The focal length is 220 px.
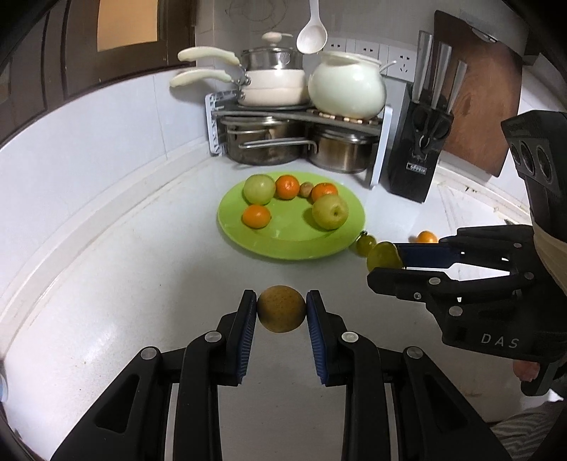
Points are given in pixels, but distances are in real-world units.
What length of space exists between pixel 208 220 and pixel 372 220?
264 millimetres

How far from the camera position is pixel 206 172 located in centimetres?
45.8

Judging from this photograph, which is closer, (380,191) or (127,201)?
(127,201)

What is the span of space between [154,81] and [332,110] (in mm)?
359

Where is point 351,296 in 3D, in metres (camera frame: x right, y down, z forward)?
(0.079, 0.063, 0.233)

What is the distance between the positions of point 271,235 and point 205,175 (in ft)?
0.833

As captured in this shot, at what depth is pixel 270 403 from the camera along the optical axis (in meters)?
0.151

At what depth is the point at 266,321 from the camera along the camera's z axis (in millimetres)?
112

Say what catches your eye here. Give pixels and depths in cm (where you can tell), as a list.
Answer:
- small brown round fruit (281,307): 11.1 cm
- green plate (284,245): 27.4 cm
- wooden board (478,106)
- black knife block (418,155): 33.7 cm
- pot rack (297,117): 36.9 cm

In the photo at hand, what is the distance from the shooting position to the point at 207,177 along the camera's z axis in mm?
437

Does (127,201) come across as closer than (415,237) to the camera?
No

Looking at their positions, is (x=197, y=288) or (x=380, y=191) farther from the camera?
(x=380, y=191)

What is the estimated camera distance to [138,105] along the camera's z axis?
0.950ft

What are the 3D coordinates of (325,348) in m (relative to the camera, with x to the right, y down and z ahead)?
(0.017, 0.041, 0.075)

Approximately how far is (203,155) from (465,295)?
0.565 meters

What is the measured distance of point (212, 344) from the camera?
0.074m

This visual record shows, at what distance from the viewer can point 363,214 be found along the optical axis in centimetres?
31.1

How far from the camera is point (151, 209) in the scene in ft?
1.161
